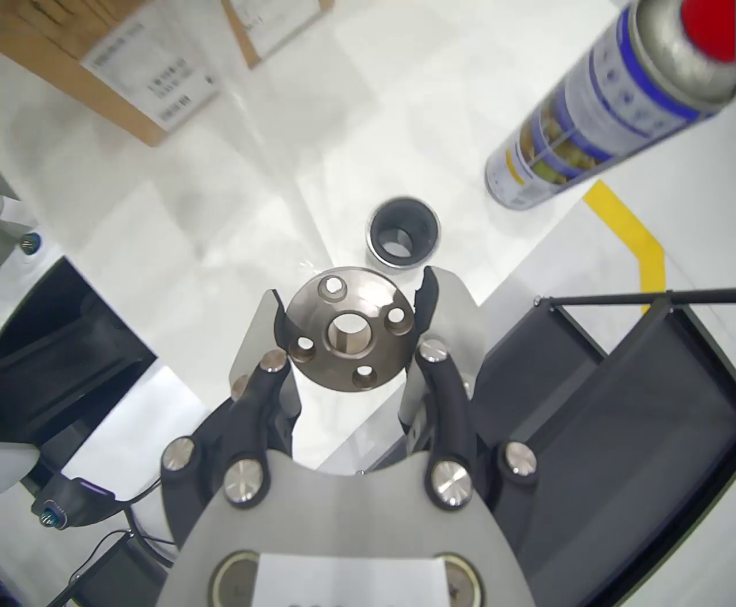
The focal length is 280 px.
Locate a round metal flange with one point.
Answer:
[351, 335]

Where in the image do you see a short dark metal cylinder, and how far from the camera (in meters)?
[402,238], 0.258 meters

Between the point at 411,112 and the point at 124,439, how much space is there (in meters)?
0.73

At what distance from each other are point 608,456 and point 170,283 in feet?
2.38

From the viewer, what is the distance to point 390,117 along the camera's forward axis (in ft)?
0.84

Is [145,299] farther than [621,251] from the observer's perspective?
No

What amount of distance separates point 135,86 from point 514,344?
0.96 meters

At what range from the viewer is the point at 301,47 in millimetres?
259

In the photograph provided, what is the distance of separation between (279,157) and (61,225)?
9.79 inches

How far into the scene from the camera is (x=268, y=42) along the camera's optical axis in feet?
0.80

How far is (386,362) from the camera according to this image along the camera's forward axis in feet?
0.37

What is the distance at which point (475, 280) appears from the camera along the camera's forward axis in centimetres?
25.3

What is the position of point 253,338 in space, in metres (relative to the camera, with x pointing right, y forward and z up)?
(-0.037, 0.097, -0.016)

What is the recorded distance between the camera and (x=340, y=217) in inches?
10.27

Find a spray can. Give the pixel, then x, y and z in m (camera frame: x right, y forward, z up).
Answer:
(609, 110), at (0.120, 0.117, 0.088)

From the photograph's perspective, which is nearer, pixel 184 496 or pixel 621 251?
pixel 184 496

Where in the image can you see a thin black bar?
(633, 299)

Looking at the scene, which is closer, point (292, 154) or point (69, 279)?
point (292, 154)

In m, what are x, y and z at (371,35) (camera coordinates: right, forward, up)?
(0.014, 0.255, 0.258)

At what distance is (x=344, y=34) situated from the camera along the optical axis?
25.7 centimetres

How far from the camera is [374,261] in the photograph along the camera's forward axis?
25.8 centimetres
